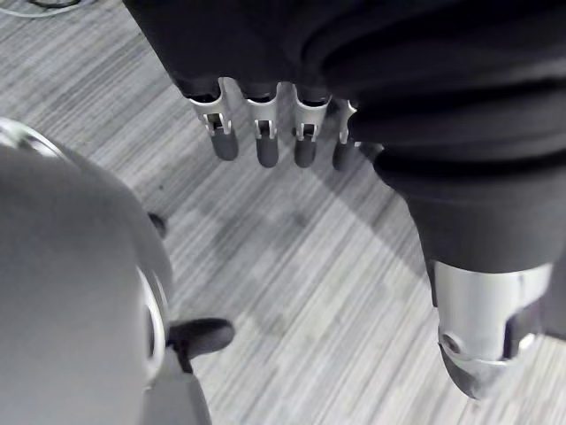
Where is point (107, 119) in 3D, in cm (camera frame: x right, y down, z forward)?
(-42.3, -23.1, 62.0)

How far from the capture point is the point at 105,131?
61.5cm

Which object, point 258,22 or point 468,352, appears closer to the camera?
point 258,22

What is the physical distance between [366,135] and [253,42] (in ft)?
0.133

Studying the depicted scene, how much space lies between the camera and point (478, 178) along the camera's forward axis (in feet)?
0.207

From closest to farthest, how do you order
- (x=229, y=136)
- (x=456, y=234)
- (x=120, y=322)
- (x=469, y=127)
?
1. (x=469, y=127)
2. (x=456, y=234)
3. (x=120, y=322)
4. (x=229, y=136)

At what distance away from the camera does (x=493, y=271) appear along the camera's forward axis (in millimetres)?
94

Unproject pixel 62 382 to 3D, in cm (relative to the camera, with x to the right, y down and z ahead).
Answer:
(-7.0, 4.9, 8.1)

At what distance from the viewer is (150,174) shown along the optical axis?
2.036ft

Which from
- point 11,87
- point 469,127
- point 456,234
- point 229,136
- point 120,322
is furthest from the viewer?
point 11,87

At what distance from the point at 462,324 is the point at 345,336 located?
56.8 cm

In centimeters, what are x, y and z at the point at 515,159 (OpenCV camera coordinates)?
(5.1, -1.4, 6.0)

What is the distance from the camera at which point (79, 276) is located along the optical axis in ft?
0.318

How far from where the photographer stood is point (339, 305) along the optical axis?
2.098 ft

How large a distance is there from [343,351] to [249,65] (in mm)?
665

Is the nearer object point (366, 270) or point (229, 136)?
point (229, 136)

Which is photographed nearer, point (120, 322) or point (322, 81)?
point (322, 81)

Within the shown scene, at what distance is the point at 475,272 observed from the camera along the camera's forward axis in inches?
3.87

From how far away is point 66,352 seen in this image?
8.4cm

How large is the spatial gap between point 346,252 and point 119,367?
595 mm

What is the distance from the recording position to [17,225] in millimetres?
88
